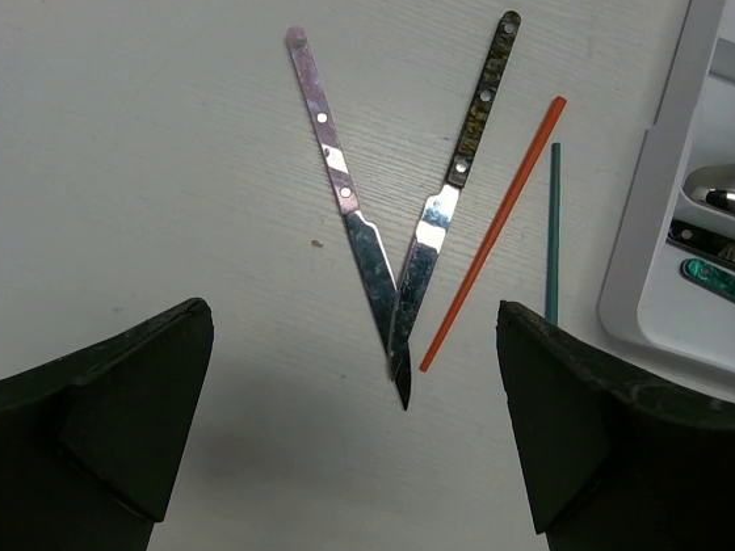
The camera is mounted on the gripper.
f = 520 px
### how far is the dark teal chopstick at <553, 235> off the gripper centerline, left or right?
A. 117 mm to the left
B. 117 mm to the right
B

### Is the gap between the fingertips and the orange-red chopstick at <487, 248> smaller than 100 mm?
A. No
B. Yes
A

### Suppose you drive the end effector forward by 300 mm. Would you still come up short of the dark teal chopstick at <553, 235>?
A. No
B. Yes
A

